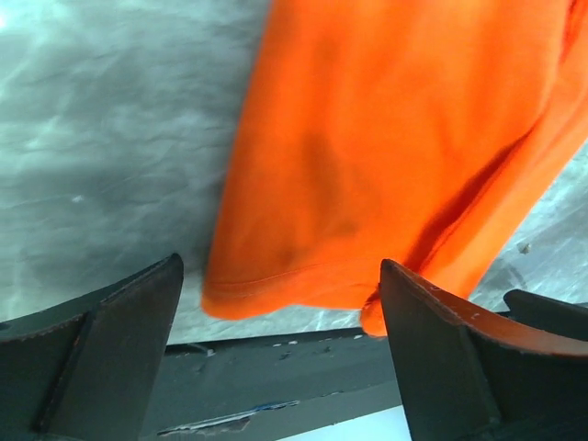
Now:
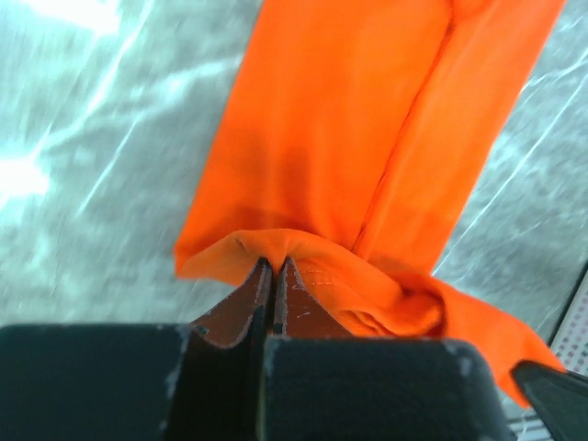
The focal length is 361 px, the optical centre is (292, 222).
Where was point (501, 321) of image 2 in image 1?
out of view
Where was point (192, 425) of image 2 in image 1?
on the gripper
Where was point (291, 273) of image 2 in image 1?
on the gripper
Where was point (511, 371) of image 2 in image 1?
out of view
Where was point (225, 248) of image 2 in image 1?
moved
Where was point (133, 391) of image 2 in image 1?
on the gripper
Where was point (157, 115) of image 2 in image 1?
out of view
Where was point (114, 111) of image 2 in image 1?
out of view
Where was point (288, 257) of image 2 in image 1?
moved
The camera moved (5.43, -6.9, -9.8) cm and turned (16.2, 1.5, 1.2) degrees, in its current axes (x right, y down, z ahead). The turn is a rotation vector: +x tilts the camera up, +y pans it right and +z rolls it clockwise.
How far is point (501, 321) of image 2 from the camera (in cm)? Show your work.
In image 1: out of view, so can't triangulate
Estimated depth ≈ 20.5 cm
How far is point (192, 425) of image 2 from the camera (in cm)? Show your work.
In image 1: it moves with the camera, so can't triangulate
Estimated depth ≈ 4.0 cm
